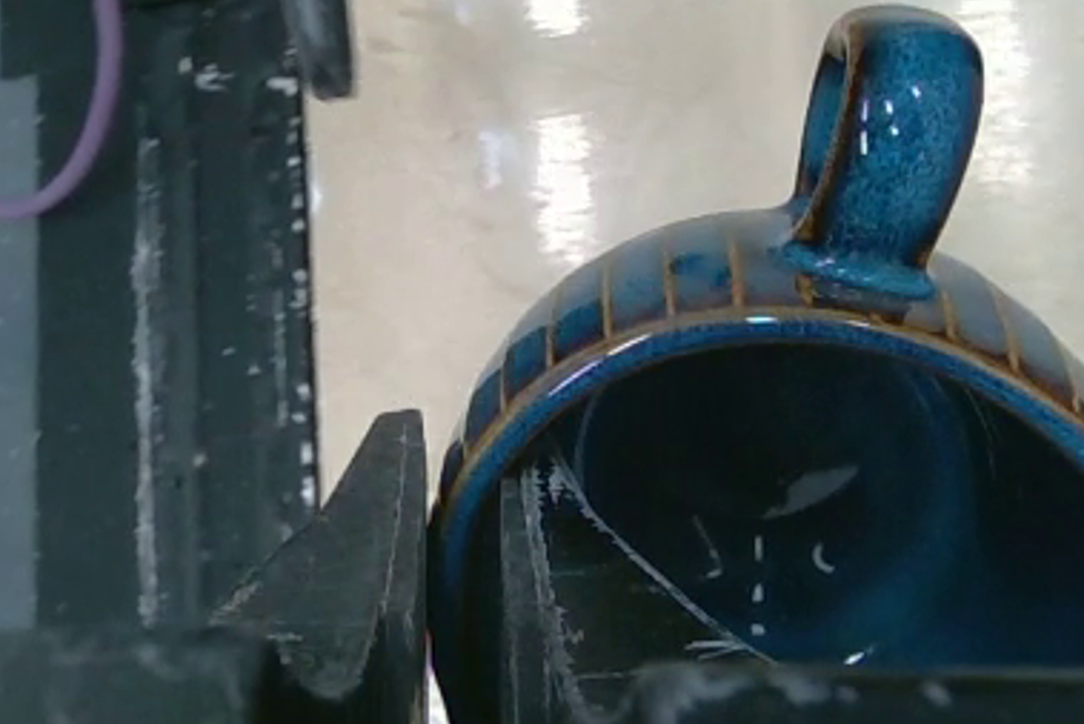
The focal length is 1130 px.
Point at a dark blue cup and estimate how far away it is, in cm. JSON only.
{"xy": [822, 430], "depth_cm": 15.0}
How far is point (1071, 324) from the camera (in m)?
0.316
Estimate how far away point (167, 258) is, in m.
0.407
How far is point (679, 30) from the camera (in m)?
0.363
